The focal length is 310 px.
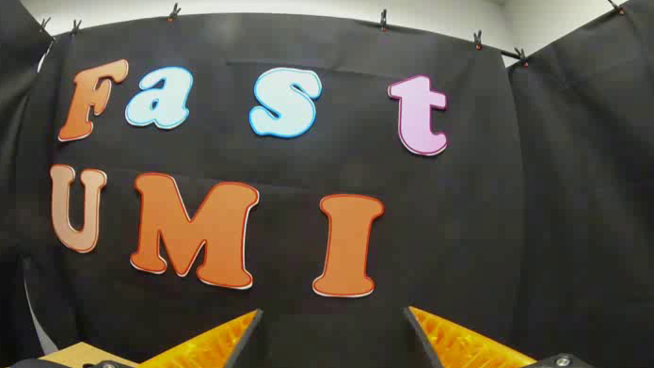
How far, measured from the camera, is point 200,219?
719 millimetres

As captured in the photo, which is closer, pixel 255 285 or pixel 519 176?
pixel 255 285

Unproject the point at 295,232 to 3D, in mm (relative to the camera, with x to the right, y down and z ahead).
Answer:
(-78, 136, 741)

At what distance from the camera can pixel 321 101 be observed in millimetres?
823

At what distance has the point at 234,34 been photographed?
844 mm

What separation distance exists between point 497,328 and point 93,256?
1.25 m

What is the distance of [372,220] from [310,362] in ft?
1.56

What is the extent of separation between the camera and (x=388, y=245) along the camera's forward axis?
0.76 metres

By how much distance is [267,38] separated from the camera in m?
0.85

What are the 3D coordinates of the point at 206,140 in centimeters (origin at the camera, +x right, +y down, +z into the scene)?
(-32.8, -13.2, 76.3)

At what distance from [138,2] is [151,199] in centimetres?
164.1

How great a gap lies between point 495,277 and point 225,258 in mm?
772

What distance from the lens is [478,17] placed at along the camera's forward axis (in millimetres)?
1838

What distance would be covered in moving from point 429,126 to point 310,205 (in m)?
0.44

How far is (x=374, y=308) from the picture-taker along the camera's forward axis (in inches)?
28.36

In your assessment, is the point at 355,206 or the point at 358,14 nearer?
the point at 355,206

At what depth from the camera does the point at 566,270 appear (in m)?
0.62

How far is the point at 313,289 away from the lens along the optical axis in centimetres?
71.7

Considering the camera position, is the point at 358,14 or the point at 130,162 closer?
the point at 130,162

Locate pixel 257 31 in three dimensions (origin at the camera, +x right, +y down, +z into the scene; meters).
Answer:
(-0.234, -0.569, 0.856)

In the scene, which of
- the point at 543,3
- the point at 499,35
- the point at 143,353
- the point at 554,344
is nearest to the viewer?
the point at 554,344

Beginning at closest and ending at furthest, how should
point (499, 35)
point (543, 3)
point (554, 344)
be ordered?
point (554, 344) < point (543, 3) < point (499, 35)

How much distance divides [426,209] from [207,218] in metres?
0.58
